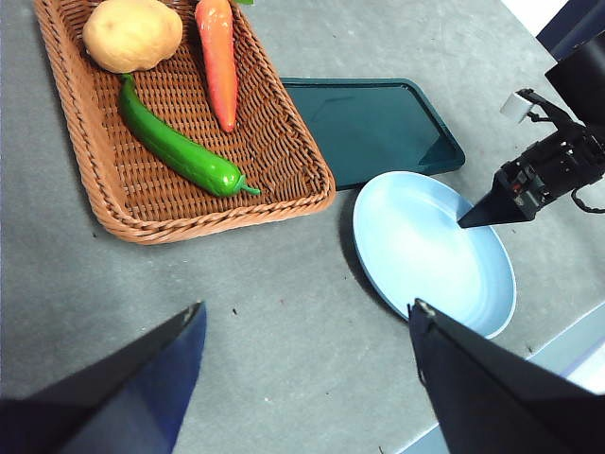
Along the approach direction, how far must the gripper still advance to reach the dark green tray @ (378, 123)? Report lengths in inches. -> 17.3 in.
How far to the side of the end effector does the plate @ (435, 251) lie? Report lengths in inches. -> Right: 5.3 in.
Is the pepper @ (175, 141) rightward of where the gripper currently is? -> No.
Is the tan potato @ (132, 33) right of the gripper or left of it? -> Left.
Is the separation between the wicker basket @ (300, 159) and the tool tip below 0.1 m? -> No.
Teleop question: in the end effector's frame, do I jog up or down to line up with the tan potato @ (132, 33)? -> Up.
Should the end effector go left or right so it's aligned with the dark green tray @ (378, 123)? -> Right.
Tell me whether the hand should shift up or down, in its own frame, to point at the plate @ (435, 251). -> Down.
